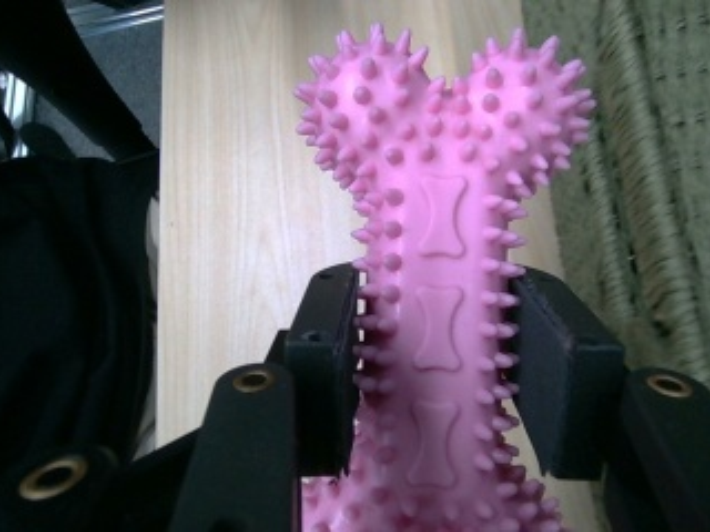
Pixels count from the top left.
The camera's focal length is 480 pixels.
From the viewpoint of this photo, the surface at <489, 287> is 7.3 centimetres away.
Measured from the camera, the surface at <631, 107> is 24.6 centimetres away.
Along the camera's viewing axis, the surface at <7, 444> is 31.0 centimetres out.
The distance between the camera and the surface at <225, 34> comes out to 33.4 centimetres.
